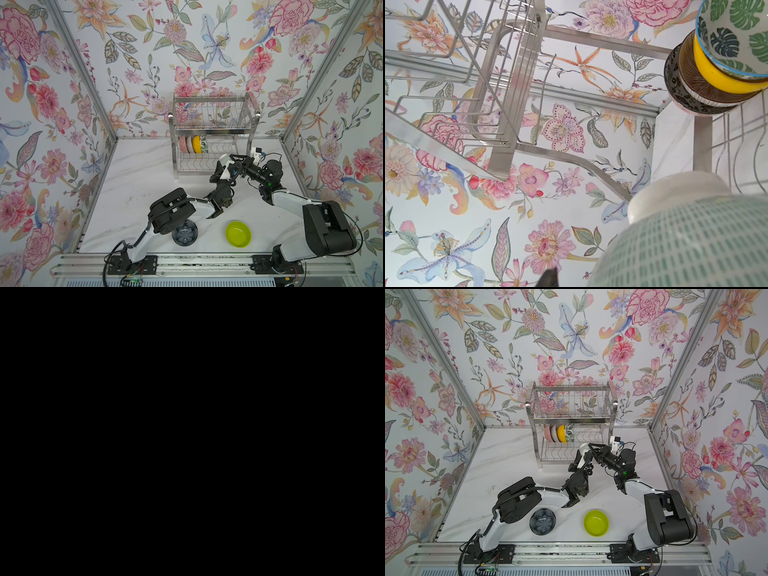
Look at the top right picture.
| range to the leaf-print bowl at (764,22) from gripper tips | 13 in. |
